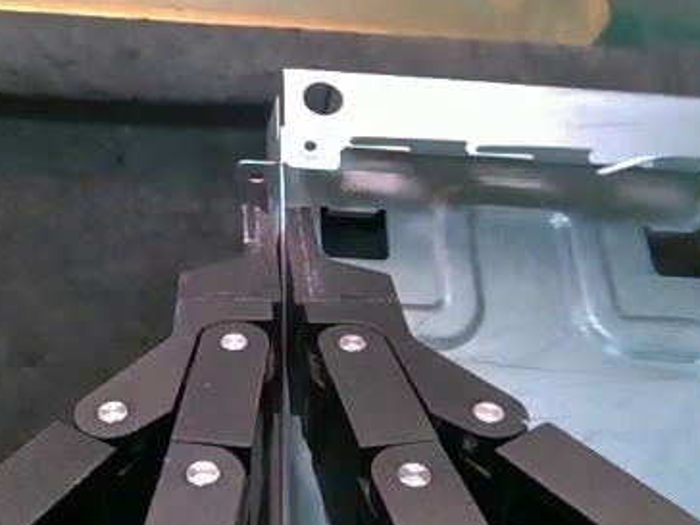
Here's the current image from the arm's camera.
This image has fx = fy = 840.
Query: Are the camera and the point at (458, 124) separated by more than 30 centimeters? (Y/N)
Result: N
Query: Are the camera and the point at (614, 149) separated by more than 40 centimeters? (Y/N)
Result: N
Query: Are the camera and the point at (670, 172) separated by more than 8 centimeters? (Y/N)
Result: Y
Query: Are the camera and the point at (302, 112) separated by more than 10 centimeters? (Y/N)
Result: Y
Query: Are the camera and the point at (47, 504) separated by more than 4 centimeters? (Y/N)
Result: Y
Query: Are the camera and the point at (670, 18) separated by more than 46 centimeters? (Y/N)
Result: N
